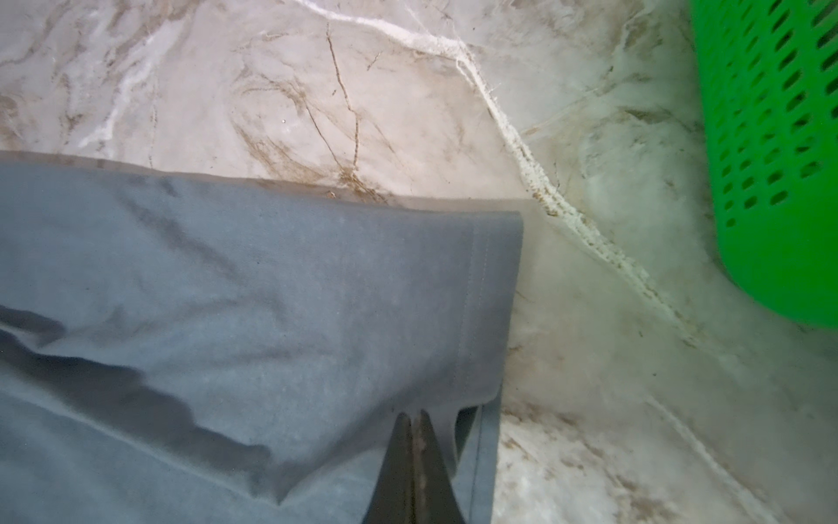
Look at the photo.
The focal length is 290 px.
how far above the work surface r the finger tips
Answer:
The tool tip's height over the work surface is 4.8 centimeters.
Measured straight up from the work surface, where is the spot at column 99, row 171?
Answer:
The spot at column 99, row 171 is 0.0 centimeters above the work surface.
